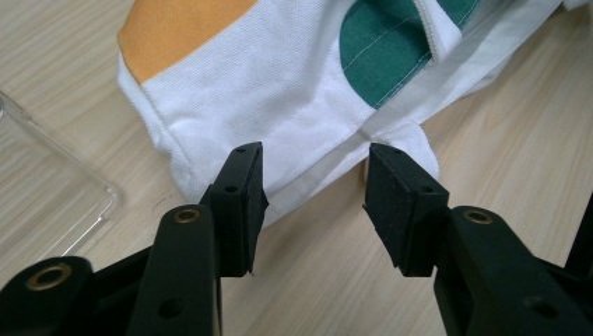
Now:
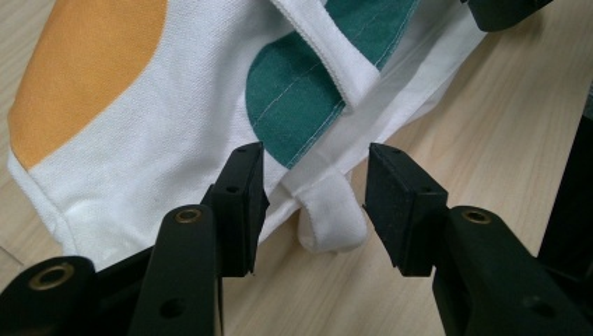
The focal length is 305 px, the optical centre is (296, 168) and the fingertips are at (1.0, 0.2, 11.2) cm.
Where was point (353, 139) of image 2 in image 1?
[423, 97]
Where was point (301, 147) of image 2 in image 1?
[388, 91]
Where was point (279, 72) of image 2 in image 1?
[369, 24]
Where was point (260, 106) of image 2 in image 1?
[352, 51]
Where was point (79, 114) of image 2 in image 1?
[191, 37]
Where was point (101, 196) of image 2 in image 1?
[202, 116]
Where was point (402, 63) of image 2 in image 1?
[462, 41]
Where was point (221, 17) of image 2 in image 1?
out of view
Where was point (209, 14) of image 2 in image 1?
out of view
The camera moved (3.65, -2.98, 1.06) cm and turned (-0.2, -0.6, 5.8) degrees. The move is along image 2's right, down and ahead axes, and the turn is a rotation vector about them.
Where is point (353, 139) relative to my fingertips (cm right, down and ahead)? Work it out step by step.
Same point in image 1: (423, 97)
Lens distortion: small
Without the rotation = (423, 97) rotated by (0.2, 0.6, -5.8) degrees = (419, 83)
Disparity in x = 419 - 353 = 66 px
Pixels from centre = 419 - 296 = 123 px
Depth = (focal length * move right - pixels from centre * move ahead) / disparity = (305 * 3.65 - 123 * 1.06) / 66 = (1113.25 - 130.38) / 66 = 982.87 / 66 = 14.9 cm
Right of the camera = (x - centre x) * depth / focal length = (353 - 296) * 14.9 / 305 = 2.8 cm
Down from the camera = (y - centre y) * depth / focal length = (139 - 168) * 14.9 / 305 = -1.4 cm
Offset = (right, down, depth) - fingertips = (2.8, -1.4, 14.9) - (1.0, 0.2, 11.2) = (1.8, -1.6, 3.7) cm
Between the fingers? no
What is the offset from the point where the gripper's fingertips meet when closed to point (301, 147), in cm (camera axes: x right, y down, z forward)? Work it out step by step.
Same point in image 1: (388, 91)
Lens distortion: small
Without the rotation = (388, 91) rotated by (0.2, 0.6, -5.8) degrees = (383, 81)
Disparity in x = 383 - 301 = 82 px
Pixels from centre = 383 - 296 = 87 px
Depth = (focal length * move right - pixels from centre * move ahead) / disparity = (305 * 3.65 - 87 * 1.06) / 82 = (1113.25 - 92.22) / 82 = 1021.03 / 82 = 12.5 cm
Right of the camera = (x - centre x) * depth / focal length = (301 - 296) * 12.5 / 305 = 0.2 cm
Down from the camera = (y - centre y) * depth / focal length = (147 - 168) * 12.5 / 305 = -0.9 cm
Offset = (right, down, depth) - fingertips = (0.2, -0.9, 12.5) - (1.0, 0.2, 11.2) = (-0.8, -1.1, 1.3) cm
Between the fingers? maybe
